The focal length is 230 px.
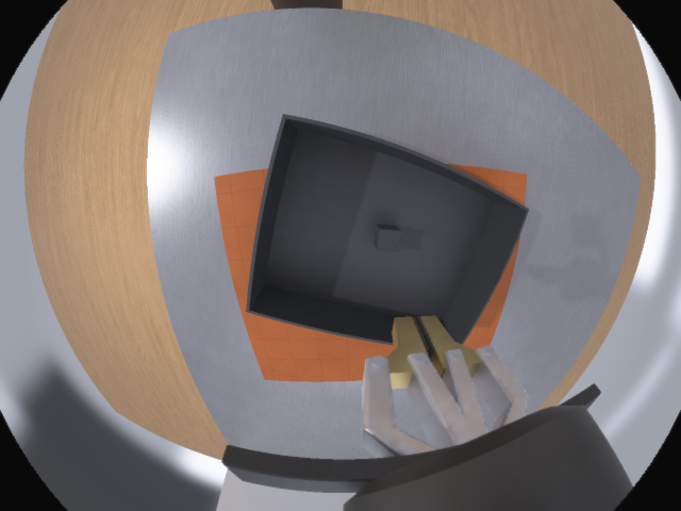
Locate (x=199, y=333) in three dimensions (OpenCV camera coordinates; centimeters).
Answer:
(-19.2, 10.6, 26.4)

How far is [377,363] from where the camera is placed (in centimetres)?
6.9

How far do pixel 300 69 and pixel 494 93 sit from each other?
7.74 inches

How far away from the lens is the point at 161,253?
0.222m

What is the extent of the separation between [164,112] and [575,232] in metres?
0.551

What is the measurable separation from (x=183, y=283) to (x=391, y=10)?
1.528m

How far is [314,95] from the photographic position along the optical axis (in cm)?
17.1

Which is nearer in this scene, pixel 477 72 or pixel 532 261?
pixel 477 72

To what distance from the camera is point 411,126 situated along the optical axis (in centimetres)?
18.2

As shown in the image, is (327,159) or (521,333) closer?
(327,159)

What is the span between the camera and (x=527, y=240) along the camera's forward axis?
22.1 centimetres

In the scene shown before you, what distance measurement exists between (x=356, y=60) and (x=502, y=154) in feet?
0.570

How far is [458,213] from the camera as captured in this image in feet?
0.675

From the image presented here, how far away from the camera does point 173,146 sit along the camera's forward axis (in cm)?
18.0

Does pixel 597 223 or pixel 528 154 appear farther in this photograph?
pixel 597 223

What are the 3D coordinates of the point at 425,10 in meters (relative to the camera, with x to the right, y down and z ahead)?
(0.478, -1.384, 0.716)

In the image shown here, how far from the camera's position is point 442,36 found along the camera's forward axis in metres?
0.143
